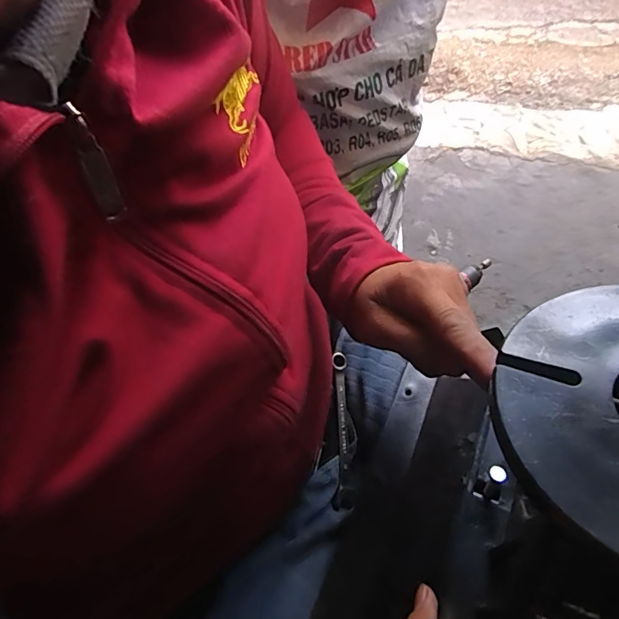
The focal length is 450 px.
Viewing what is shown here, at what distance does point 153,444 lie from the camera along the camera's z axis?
0.199 m

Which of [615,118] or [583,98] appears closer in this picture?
[615,118]

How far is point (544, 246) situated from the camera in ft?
3.789

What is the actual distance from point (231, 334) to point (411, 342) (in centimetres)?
10.6

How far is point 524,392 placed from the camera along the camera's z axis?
0.548ft

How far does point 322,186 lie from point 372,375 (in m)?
0.175

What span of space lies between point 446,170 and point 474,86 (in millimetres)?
853

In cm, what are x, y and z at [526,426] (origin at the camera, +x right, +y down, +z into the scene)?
(7.9, 4.3, 15.9)

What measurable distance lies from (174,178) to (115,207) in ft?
0.138

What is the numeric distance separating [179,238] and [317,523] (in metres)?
0.251

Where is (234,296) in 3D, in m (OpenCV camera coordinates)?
(-0.035, -0.006, 0.216)

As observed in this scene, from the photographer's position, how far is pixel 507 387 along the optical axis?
0.170 meters

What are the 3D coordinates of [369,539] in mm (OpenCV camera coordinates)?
(46, 174, 332)

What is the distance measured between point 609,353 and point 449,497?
0.204 m

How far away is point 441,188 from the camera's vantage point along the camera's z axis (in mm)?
1296

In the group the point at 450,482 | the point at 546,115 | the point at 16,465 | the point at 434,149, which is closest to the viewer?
the point at 16,465

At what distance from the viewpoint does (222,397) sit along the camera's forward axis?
0.217 metres

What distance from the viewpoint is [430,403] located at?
0.392m

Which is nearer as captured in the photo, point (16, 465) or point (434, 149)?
point (16, 465)

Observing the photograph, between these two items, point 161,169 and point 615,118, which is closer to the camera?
point 161,169

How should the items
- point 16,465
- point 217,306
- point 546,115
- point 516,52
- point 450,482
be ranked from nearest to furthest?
point 16,465
point 217,306
point 450,482
point 546,115
point 516,52

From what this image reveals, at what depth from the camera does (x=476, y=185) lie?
131.3 cm

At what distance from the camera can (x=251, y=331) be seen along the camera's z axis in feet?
0.717
